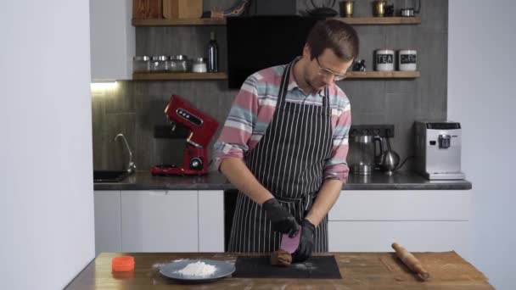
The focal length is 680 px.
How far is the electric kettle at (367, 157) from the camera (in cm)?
446.5
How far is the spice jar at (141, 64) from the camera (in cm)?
434.8
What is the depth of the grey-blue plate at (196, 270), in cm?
206.1
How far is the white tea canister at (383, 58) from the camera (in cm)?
427.3
